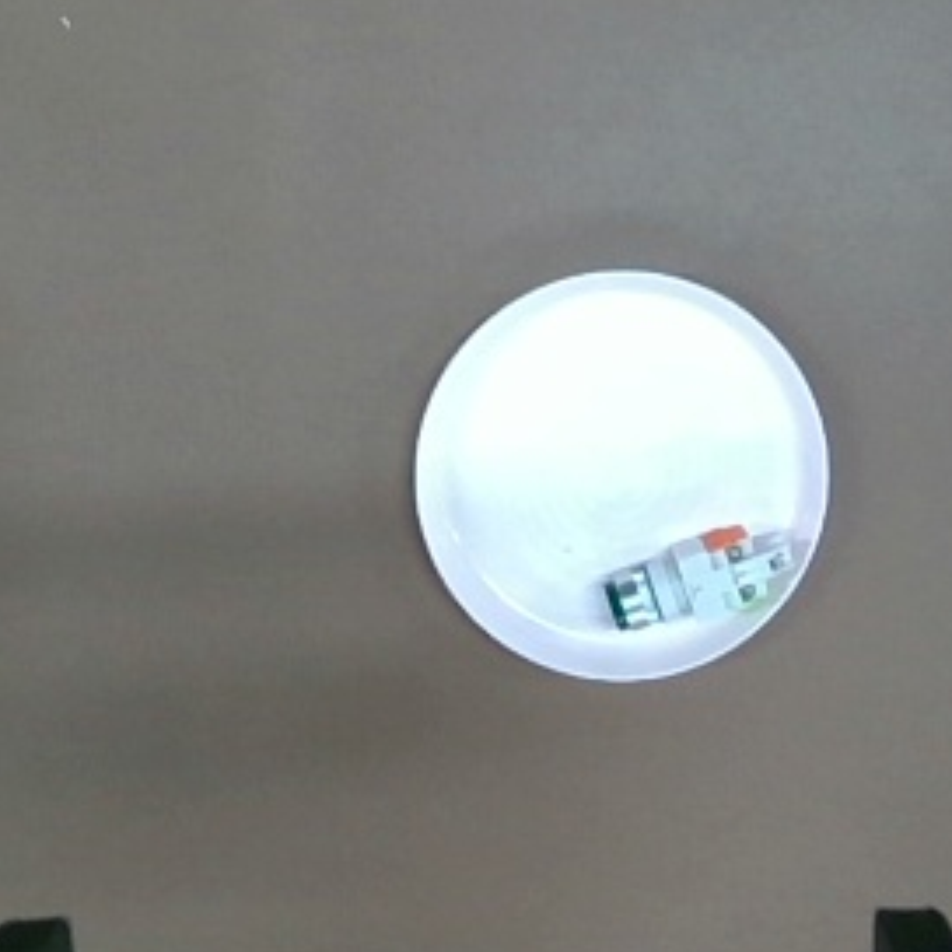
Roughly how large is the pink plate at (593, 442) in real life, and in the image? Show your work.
Physical size ≈ 18.6 cm
Opposite edges: (414, 476), (827, 476)
Size in the image = 827 - 414 = 413 px
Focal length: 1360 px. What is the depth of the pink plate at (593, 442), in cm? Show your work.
Depth = focal length · physical size / size in the image = 1360 · 18.6 / 413 = 61.2 cm
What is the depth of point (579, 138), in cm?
60.7
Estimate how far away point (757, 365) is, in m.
0.61
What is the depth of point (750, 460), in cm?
61.7
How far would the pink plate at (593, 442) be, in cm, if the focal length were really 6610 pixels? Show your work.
Depth = focal length · physical size / size in the image = 6610 · 18.6 / 413 = 297.7 cm
